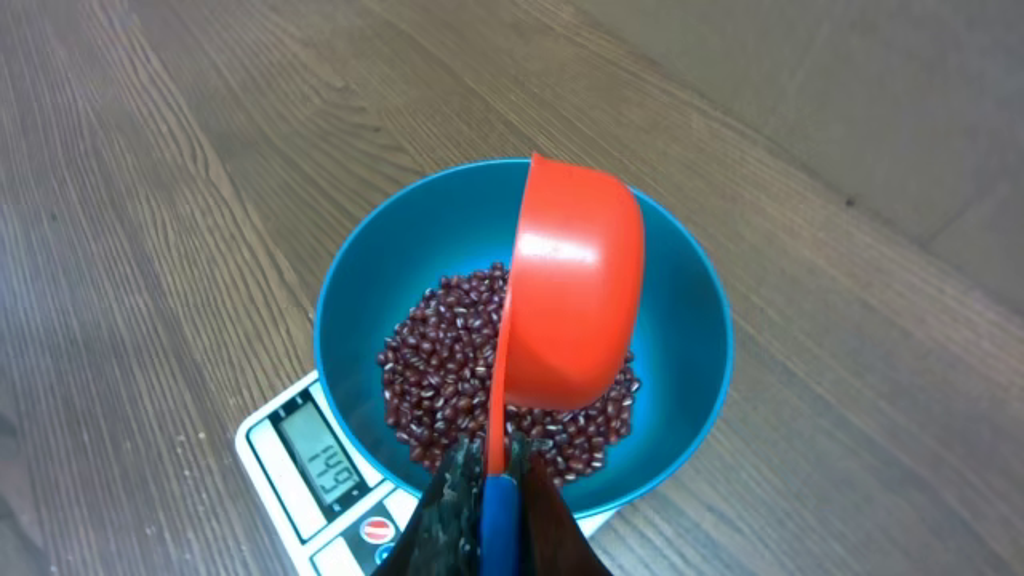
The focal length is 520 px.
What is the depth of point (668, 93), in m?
0.459
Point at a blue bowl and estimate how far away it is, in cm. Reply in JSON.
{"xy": [439, 231], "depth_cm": 27.0}
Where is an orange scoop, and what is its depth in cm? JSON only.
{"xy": [578, 255], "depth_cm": 11.5}
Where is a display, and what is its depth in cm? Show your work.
Position in the image: (314, 445)
Edges: (294, 412), (341, 492)
Size in the image = sqrt((341 - 294)^2 + (492 - 412)^2) = 93 px
Actual size ≈ 4.9 cm
Depth = focal length * actual size / size in the image = 520 * 4.9 / 93 = 27.4 cm
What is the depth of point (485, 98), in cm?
44.9
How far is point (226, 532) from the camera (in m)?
0.255
